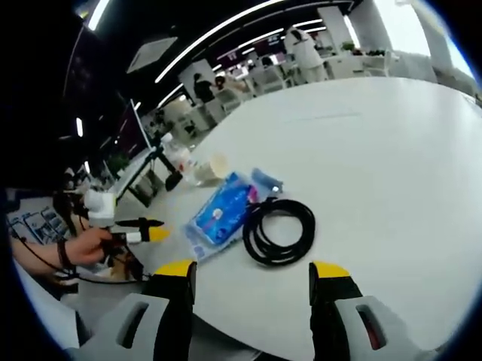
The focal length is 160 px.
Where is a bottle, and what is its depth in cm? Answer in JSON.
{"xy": [176, 152], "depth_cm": 39.1}
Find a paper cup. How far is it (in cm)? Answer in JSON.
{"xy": [213, 169], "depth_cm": 40.4}
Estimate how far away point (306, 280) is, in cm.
16.7
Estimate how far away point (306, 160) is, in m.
0.33
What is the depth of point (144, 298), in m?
0.05
